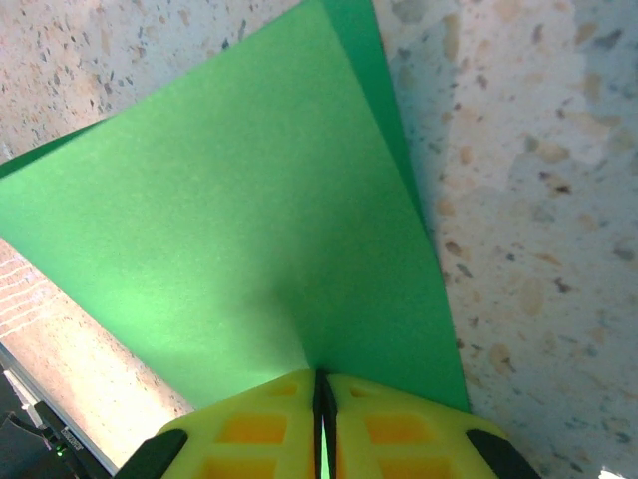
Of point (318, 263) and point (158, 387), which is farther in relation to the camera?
point (158, 387)

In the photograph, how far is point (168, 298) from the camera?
0.100 meters

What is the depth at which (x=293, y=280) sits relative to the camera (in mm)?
78

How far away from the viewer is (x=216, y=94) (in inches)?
2.57

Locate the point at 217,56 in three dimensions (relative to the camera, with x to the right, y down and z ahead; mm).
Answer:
(-16, -30, 62)

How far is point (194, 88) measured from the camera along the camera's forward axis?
67mm

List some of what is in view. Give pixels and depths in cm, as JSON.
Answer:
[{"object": "paper", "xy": [249, 220], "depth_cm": 7.5}]

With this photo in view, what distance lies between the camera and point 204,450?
57mm

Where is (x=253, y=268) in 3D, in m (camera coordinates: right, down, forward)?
(-0.014, 0.005, 0.081)

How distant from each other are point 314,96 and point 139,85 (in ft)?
0.178

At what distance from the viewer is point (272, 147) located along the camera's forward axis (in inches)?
2.56

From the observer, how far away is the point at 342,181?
0.062 meters

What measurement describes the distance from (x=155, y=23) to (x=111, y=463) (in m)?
0.427

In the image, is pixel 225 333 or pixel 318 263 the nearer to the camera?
pixel 318 263

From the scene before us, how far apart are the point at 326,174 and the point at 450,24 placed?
2.7 cm

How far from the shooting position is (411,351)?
7.1cm

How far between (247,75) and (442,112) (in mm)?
31

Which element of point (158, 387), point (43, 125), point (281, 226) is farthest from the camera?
point (158, 387)
